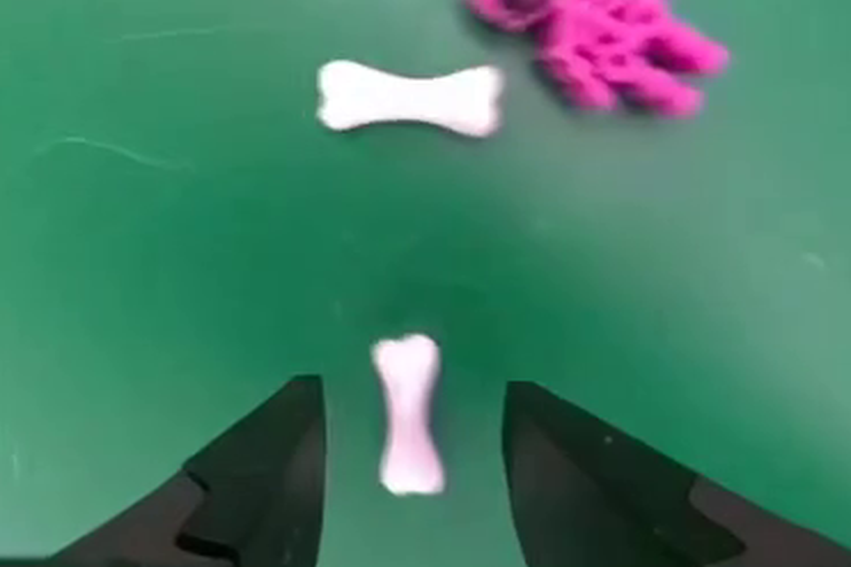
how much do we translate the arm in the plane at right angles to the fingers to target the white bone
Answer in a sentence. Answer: Shift it 0.2 centimeters to the left and 0.3 centimeters down.
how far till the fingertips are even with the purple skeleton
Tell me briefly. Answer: Something like 0.6 centimeters.
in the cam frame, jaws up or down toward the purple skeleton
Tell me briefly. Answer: Up.
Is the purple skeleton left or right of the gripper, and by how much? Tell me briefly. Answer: Something like 2.1 centimeters to the right.
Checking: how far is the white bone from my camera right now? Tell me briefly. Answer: Depth: 11.3 centimeters.
